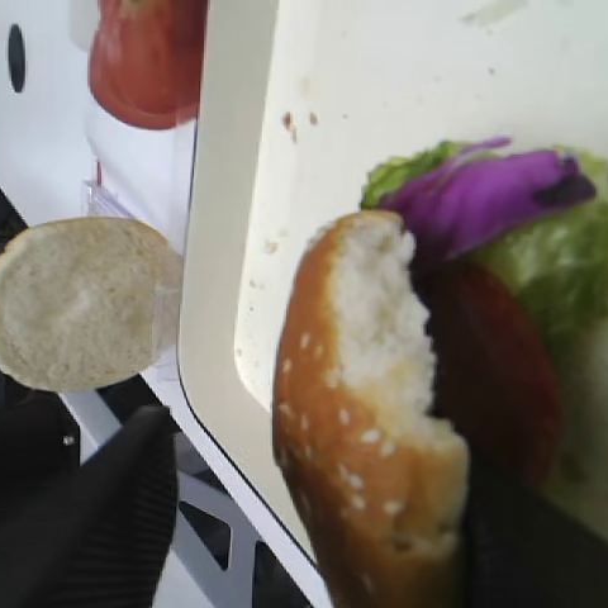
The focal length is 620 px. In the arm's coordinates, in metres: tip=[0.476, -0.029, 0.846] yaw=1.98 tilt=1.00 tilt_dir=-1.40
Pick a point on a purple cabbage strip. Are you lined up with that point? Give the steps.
Purple cabbage strip: at (469, 202)
Spot straight below the gripper: (521, 391)
Offset right in the picture ≈ 0.010 m, after correcting for the viewing angle (in raw pixels, the point is left of the landing spot)
Offset up in the picture ≈ 0.048 m
Picture right, in the arm's axes = (cos(yaw), sin(yaw)) = (cos(1.98), sin(1.98)) = (-0.398, 0.917)
Picture up, in the arm's axes = (-sin(yaw), cos(yaw)) = (-0.917, -0.398)
Move = offset right × picture right + offset up × picture up = 0.010 × (-0.398, 0.917) + 0.048 × (-0.917, -0.398) = (-0.048, -0.010) m
Target = tip + move = (0.476, -0.029) + (-0.048, -0.010) = (0.428, -0.039) m
Distance to move = √((-0.048)² + (-0.010)²) = 0.049 m
Lined up (within 0.02 m)? 0.049 ≥ 0.02, so no
